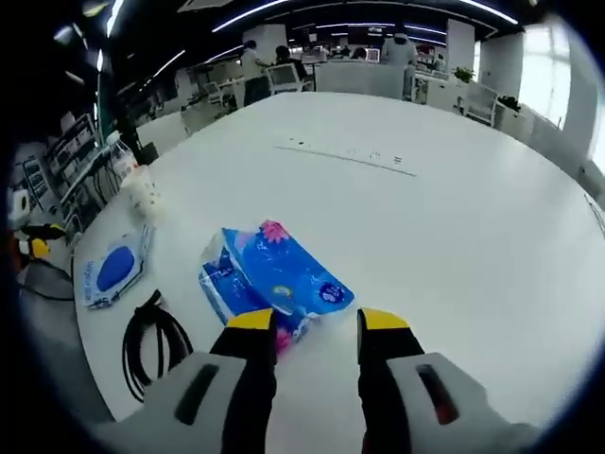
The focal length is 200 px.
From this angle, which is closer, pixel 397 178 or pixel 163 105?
pixel 397 178

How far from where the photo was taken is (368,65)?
2.437 ft

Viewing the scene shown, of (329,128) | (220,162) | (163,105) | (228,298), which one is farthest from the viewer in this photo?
(163,105)

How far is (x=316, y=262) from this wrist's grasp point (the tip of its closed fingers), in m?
0.058

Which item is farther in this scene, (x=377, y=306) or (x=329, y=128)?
(x=329, y=128)

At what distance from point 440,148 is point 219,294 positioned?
1.577ft

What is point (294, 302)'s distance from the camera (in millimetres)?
147

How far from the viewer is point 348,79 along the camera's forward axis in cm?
82.3

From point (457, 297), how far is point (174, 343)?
28.1cm

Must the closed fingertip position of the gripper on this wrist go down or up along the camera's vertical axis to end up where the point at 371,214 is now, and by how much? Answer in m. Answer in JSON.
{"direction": "up", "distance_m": 0.064}

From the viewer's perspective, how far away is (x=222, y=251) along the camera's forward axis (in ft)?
0.619

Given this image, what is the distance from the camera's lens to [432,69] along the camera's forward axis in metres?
2.433

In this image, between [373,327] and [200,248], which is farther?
[200,248]

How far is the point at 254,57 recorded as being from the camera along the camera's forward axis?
2520mm

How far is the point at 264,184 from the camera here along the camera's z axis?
0.308 m

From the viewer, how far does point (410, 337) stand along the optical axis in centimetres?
6.9

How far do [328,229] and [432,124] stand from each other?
51.8 centimetres

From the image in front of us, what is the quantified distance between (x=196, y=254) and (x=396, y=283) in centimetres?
23.4

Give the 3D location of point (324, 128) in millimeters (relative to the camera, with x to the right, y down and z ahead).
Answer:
(35, -230, 456)

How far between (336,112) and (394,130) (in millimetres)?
216

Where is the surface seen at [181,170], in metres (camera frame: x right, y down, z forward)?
(-0.311, -0.123, 0.403)

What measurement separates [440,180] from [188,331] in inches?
15.84

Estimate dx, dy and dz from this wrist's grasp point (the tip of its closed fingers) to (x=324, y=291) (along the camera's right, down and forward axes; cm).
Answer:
(0.0, 0.2, 2.9)

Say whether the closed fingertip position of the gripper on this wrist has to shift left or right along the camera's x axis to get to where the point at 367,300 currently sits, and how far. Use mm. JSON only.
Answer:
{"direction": "right", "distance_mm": 40}

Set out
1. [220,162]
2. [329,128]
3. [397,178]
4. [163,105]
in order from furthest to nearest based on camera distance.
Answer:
[163,105] → [329,128] → [220,162] → [397,178]

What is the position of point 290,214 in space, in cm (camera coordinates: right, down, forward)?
(-2.5, -0.9, 25.5)

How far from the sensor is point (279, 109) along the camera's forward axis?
65.5 cm
